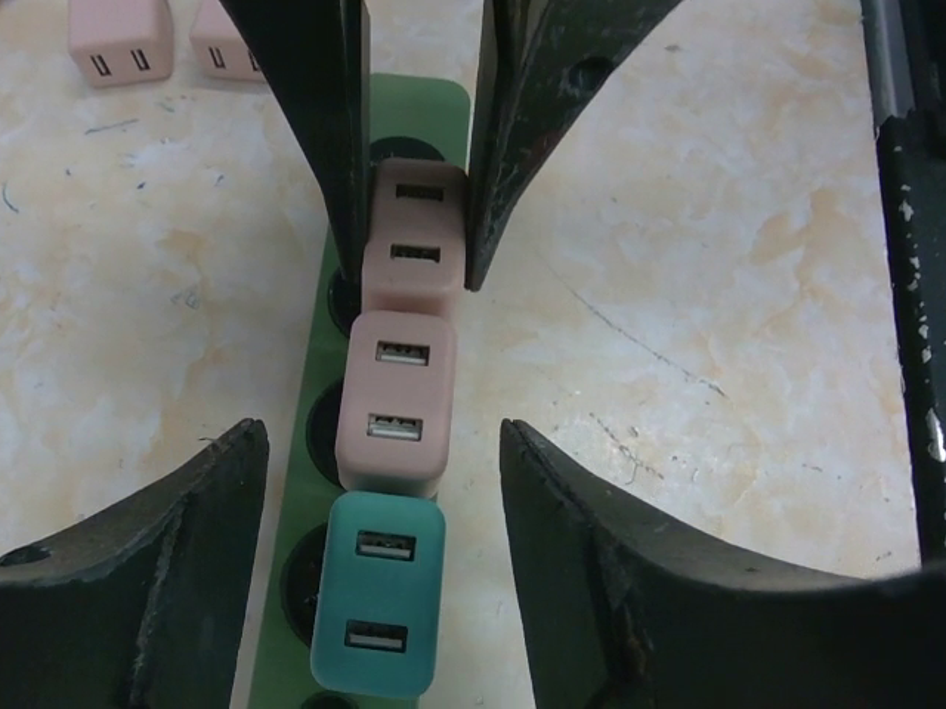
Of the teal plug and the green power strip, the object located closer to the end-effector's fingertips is the teal plug.
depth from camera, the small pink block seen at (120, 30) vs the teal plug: farther
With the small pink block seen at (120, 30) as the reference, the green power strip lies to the right in the picture.
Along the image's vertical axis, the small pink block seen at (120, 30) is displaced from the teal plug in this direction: up.
